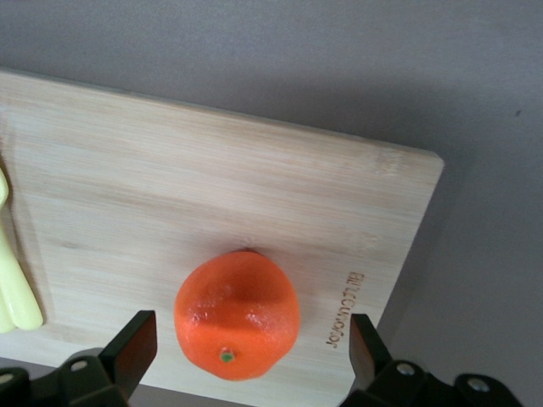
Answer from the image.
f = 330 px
The left/right displacement of the board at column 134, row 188 relative to the tool tip is 8 centimetres left.
Depth-wise, along the approach, the board lies in front of the fingers by 5 centimetres.
To line up with the orange, the gripper must shift left.
